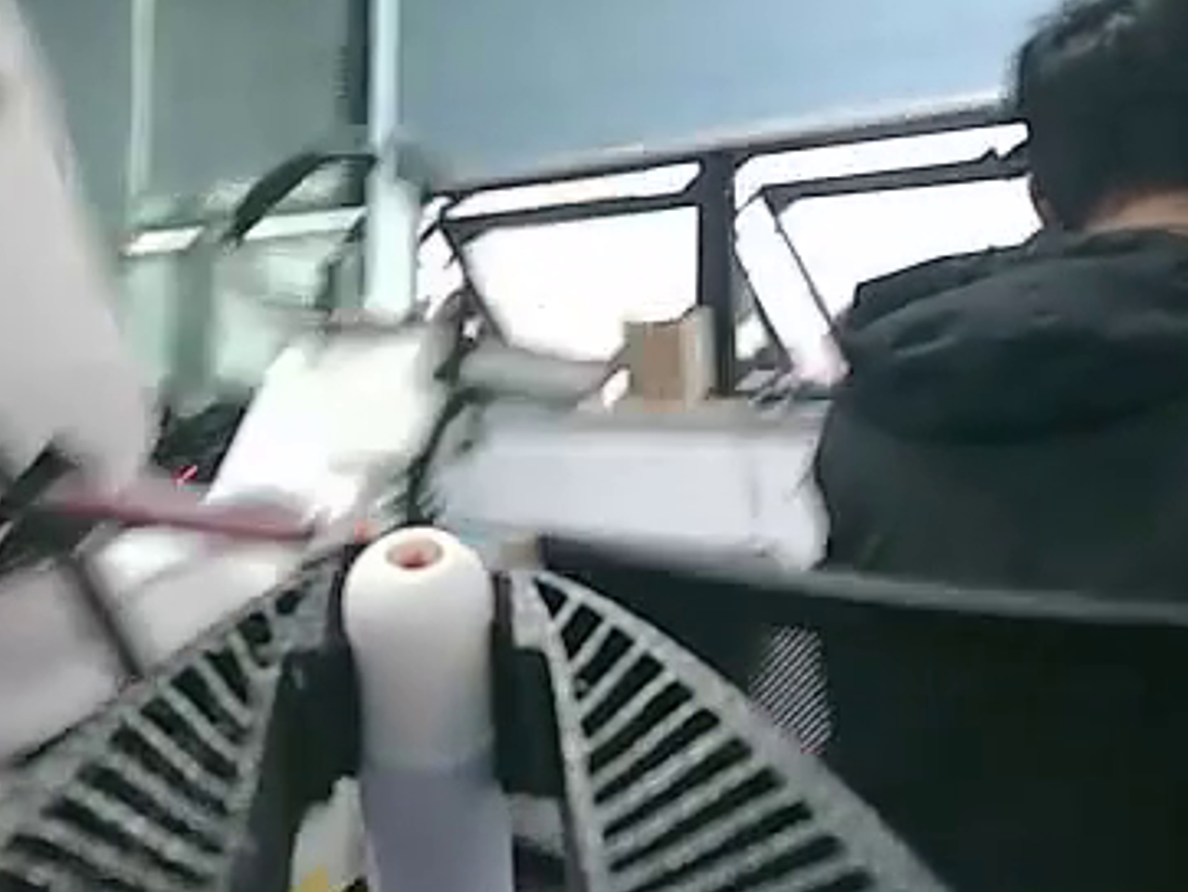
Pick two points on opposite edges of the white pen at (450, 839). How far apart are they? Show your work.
Actual size ≈ 1.3 cm
Edge pixels: (365, 848), (509, 834)
Size in pixels = sqrt((509 - 365)^2 + (848 - 834)^2) = 145 px
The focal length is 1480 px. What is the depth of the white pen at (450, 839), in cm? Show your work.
Depth = focal length * actual size / size in pixels = 1480 * 1.3 / 145 = 13.3 cm
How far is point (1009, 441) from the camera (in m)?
0.872
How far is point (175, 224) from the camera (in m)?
3.348
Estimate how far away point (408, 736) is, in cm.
13.0
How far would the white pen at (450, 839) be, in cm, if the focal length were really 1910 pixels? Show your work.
Depth = focal length * actual size / size in pixels = 1910 * 1.3 / 145 = 17.1 cm
